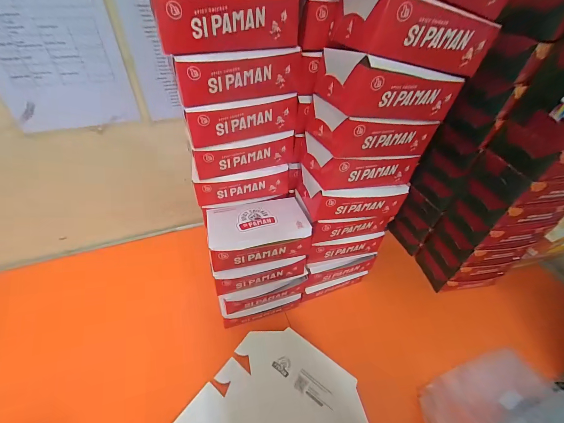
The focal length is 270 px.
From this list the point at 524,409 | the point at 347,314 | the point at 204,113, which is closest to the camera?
the point at 204,113

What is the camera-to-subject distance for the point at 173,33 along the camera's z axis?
0.323 m

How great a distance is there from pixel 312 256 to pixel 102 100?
0.534 meters

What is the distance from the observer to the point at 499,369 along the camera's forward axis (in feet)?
1.827

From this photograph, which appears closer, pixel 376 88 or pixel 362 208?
pixel 376 88

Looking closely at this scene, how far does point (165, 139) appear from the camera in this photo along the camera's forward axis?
2.183 ft

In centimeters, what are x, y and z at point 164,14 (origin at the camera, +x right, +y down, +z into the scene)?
(-13.4, -22.4, 31.0)

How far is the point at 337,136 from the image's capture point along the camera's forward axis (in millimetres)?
398

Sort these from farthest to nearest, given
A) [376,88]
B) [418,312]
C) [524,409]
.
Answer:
[418,312], [524,409], [376,88]

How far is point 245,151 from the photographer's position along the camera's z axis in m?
0.463

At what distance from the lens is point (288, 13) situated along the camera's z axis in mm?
347

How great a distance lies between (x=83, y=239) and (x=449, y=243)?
94.5 centimetres

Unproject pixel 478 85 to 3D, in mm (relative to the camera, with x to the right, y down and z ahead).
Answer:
(379, -243, 523)

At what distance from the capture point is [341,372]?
1.756 ft

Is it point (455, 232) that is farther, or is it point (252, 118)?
point (455, 232)

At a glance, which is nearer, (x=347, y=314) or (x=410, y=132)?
(x=410, y=132)

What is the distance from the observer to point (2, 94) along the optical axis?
1.552ft

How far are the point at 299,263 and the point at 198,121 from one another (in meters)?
0.311

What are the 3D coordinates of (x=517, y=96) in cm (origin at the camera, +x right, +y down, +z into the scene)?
(39.4, -19.3, 45.4)

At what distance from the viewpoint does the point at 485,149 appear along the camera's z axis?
0.524 m

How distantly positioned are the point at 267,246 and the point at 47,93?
499mm

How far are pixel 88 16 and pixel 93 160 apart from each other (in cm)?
29.8
